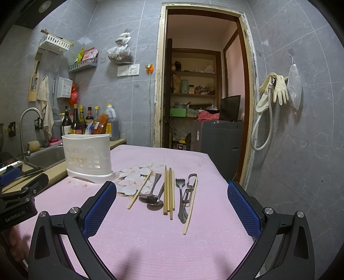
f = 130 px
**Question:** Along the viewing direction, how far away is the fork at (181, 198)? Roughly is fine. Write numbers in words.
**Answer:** twenty-eight centimetres

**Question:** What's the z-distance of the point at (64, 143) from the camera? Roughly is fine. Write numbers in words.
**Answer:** thirty-one centimetres

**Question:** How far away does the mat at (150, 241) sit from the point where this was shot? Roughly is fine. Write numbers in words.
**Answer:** sixteen centimetres

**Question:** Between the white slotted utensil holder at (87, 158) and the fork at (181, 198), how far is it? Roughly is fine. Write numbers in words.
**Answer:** twenty-six centimetres

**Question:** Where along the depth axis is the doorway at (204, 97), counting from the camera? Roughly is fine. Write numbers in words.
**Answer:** two hundred five centimetres

